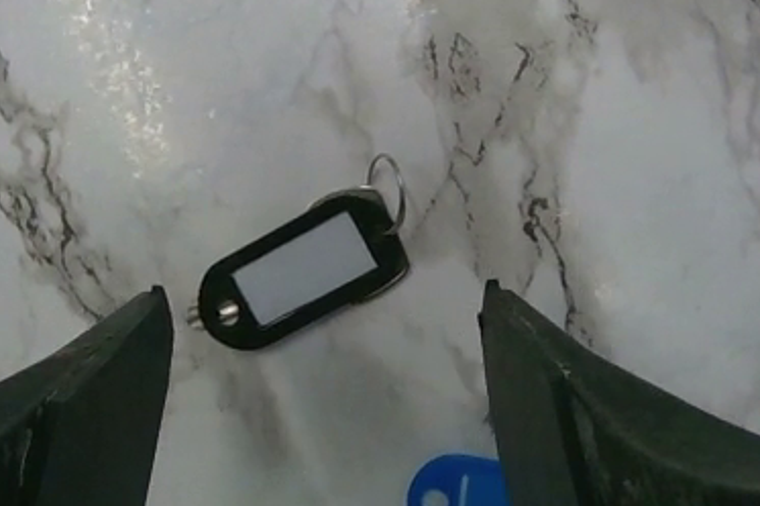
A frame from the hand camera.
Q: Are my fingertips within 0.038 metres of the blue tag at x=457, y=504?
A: No.
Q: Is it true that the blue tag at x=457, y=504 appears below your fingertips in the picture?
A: Yes.
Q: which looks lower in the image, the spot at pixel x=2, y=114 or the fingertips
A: The fingertips.
